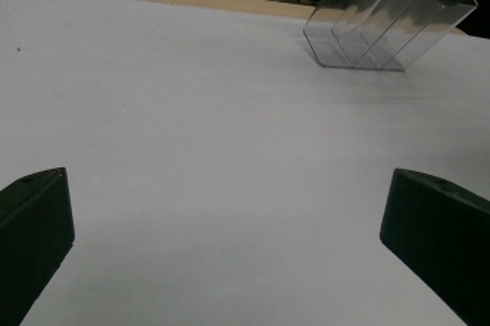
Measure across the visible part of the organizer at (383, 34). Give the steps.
Real span ≈ 15.0 cm
Edges: (303, 35), (443, 35)
Span in the image = 443 - 303 = 140 px
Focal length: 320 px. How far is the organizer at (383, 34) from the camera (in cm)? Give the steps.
Depth = focal length * real span / span in the image = 320 * 15.0 / 140 = 34.3 cm
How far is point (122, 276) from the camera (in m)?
0.153
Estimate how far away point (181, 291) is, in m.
0.155
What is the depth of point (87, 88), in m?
0.231
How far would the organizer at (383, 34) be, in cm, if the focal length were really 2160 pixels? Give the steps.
Depth = focal length * real span / span in the image = 2160 * 15.0 / 140 = 231.4 cm
